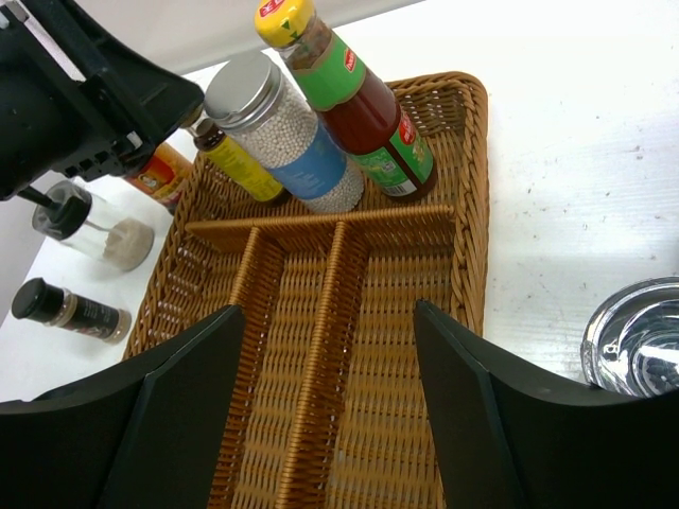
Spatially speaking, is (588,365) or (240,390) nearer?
(588,365)

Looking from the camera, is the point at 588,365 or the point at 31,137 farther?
the point at 588,365

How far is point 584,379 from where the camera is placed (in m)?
0.256

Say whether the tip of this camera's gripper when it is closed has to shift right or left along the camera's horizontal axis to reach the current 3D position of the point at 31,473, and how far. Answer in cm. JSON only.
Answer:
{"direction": "left", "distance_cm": 3.5}

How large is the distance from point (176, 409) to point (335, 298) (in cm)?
21.6

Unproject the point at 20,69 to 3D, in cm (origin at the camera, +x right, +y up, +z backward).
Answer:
(-16.9, 9.9, -21.7)

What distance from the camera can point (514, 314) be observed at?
291 millimetres

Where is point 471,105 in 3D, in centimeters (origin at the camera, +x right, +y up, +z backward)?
(9.5, 11.2, -30.3)

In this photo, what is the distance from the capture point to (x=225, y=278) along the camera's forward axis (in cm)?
41.7

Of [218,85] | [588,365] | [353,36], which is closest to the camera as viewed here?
[588,365]

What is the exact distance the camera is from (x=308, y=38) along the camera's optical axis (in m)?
0.222

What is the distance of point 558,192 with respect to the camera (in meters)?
0.313

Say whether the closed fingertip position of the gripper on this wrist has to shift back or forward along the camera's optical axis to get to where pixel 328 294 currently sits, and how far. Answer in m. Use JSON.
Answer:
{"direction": "forward", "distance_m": 0.146}

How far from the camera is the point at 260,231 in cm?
35.8

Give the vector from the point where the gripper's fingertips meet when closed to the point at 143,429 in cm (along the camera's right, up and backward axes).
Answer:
(-3.1, -1.2, 7.4)

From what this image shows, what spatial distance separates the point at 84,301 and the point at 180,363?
40.9 cm

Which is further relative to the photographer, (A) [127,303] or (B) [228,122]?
(A) [127,303]

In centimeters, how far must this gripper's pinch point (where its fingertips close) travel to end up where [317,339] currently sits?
13.9

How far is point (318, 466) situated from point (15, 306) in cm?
33.0

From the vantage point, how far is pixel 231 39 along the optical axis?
2.078ft

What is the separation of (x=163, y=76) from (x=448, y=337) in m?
0.275

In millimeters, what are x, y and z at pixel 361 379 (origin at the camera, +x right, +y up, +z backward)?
(15, -91, -314)

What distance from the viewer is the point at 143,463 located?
0.075 metres

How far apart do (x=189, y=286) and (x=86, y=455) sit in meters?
0.368

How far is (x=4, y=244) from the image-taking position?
0.652 meters

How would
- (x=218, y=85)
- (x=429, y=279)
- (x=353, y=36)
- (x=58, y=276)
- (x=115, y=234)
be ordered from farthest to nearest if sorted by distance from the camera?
1. (x=58, y=276)
2. (x=353, y=36)
3. (x=115, y=234)
4. (x=429, y=279)
5. (x=218, y=85)

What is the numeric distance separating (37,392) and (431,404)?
550mm
